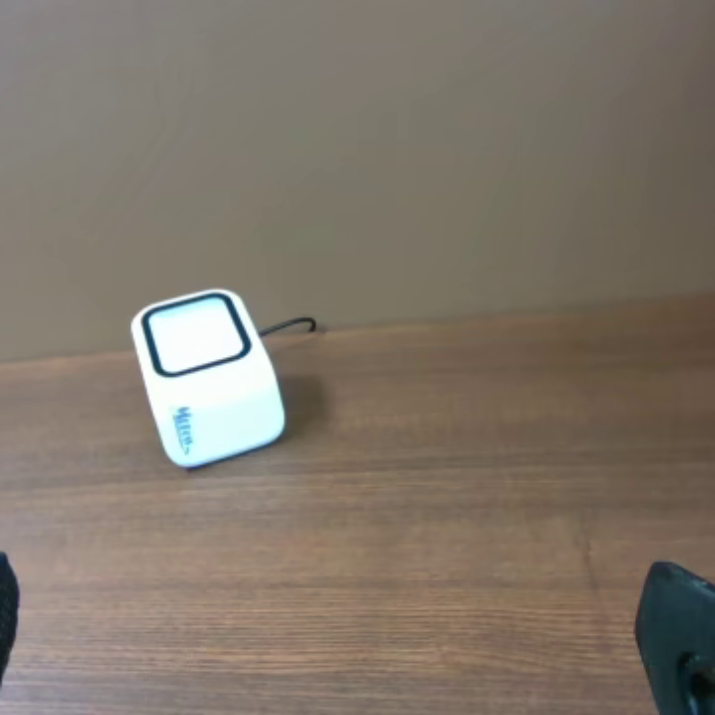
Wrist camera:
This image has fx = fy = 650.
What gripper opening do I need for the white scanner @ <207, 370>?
The span of the white scanner @ <207, 370> from edge to edge is 8.8 cm.
